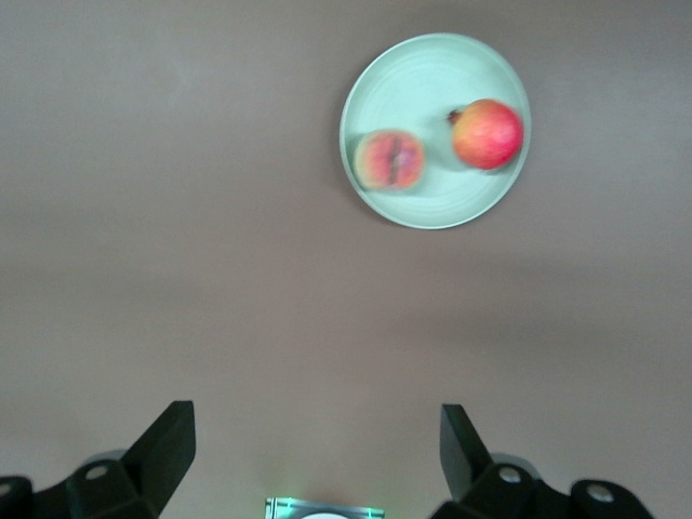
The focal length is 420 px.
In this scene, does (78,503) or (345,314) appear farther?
(345,314)

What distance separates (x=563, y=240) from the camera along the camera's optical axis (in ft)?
1.812

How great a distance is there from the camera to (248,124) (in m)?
0.528

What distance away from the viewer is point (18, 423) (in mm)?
651

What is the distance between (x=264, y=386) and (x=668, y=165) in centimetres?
62.1

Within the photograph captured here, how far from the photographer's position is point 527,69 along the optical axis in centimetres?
50.3

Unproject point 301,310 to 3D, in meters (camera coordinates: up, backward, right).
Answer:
(-0.070, -0.590, -0.067)

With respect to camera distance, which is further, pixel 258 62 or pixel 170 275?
pixel 170 275

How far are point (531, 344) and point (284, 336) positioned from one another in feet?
1.151

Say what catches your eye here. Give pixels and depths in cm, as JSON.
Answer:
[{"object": "green plate", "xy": [434, 77], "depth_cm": 50.4}, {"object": "peach", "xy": [389, 161], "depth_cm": 43.4}]

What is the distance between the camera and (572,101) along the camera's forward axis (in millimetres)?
510

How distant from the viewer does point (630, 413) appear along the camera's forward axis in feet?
2.004

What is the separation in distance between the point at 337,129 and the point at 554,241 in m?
0.320

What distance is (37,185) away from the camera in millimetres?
555

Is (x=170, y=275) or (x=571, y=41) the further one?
(x=170, y=275)

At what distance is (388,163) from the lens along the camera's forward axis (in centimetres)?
43.5

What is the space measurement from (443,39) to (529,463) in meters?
0.617

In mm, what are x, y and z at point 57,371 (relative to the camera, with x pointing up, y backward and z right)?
(-167, -626, -440)
